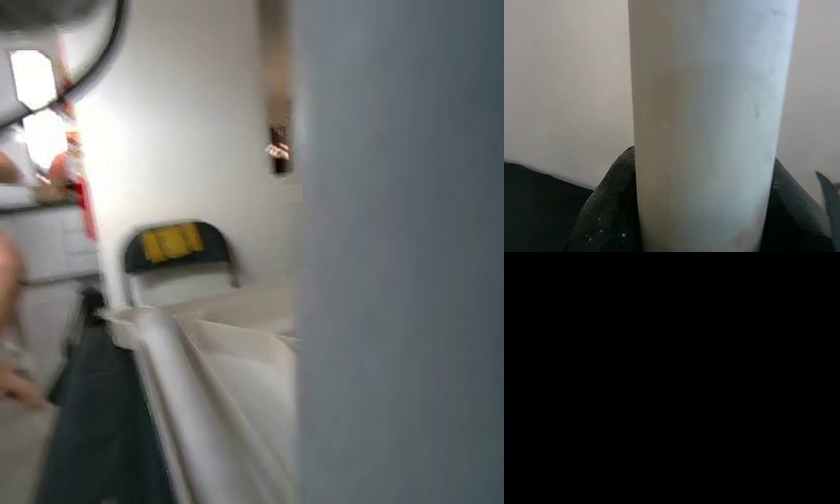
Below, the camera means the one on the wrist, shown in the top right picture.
lens-to-leg @ (713, 116) distance: 53 mm
camera-to-pixel (668, 234) distance: 61 mm
the leg @ (713, 116) / pixel (636, 218) distance: 33 mm
